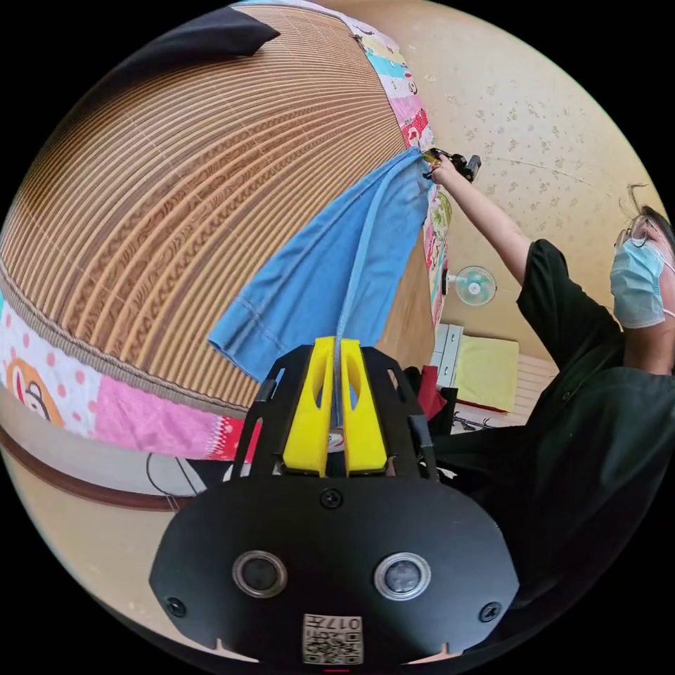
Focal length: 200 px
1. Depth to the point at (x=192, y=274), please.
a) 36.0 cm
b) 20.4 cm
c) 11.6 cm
c
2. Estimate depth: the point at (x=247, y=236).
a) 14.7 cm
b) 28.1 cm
a
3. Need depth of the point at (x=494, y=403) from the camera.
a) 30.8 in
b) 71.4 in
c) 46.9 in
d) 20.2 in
b
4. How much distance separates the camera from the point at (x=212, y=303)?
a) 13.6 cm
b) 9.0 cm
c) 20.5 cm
a
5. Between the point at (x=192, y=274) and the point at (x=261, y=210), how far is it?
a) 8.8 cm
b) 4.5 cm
a
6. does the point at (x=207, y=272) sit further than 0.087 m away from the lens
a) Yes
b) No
a
